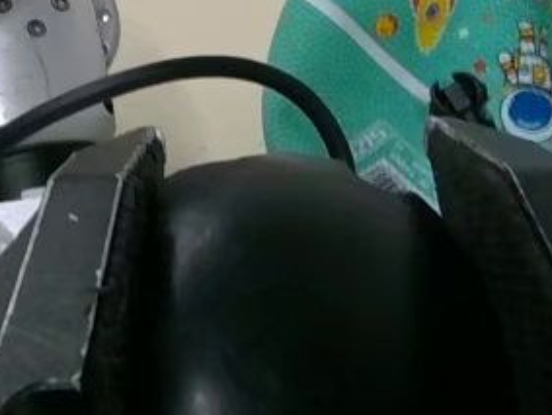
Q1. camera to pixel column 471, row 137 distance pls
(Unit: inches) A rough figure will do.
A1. Roughly 4 inches from the viewpoint.

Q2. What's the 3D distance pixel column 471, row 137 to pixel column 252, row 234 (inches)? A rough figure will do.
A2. Straight line: 1 inch.

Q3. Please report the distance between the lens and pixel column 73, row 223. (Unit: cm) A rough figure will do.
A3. Estimated at 7 centimeters.

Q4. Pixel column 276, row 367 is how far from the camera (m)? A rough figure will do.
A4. Roughly 0.07 meters.

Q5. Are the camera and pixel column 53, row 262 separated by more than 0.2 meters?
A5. No.

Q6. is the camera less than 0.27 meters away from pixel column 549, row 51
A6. Yes.

